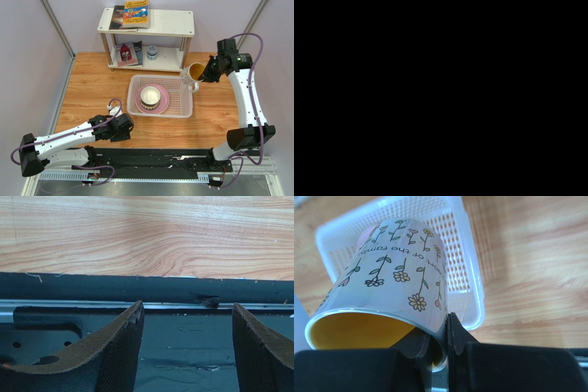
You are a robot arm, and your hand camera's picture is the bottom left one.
How far forward along the approach axis does the black base rail at (x=181, y=289) sit relative to the gripper's fingertips?
Approx. 7 centimeters
